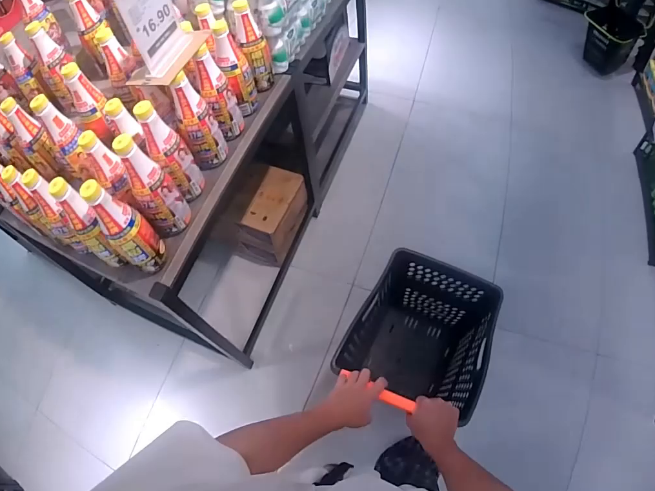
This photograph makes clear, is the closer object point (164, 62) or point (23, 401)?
point (164, 62)

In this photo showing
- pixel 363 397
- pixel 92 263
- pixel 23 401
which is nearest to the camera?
pixel 363 397

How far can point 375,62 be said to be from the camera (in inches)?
101.48

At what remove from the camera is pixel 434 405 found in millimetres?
659

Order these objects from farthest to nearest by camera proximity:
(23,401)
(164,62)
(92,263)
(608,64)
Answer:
(608,64), (23,401), (92,263), (164,62)

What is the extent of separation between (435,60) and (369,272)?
5.069 ft

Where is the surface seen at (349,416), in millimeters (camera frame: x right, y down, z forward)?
(41, 290, 634)

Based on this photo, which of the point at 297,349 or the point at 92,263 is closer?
the point at 92,263

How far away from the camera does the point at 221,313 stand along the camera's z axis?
1797 millimetres

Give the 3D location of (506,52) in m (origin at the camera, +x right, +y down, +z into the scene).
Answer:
(1.198, -1.227, 2.202)

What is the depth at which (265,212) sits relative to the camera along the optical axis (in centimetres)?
151.5

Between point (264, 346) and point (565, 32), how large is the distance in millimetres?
3112

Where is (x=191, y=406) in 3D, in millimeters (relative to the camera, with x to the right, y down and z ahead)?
(-572, 706, 1557)

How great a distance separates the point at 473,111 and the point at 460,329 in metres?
1.282

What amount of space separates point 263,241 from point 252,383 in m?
0.609

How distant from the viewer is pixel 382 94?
2.364 m

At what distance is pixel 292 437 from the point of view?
53.6 centimetres

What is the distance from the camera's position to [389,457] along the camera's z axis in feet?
3.754

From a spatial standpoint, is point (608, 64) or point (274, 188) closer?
point (274, 188)

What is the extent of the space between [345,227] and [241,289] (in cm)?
55.0

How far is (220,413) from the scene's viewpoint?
1.573m

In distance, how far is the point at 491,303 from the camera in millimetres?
1176

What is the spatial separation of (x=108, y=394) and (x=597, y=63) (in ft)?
11.909
